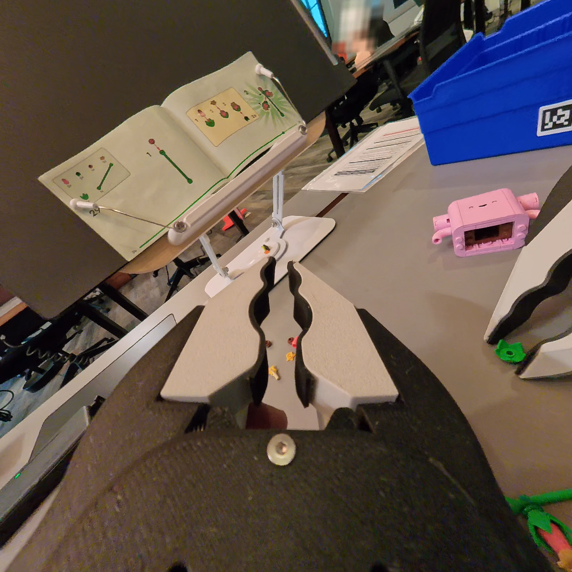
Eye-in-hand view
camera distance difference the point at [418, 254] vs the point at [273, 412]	7 cm
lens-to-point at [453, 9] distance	153 cm
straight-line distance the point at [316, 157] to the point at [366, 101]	114 cm
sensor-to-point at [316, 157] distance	339 cm
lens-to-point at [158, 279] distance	290 cm
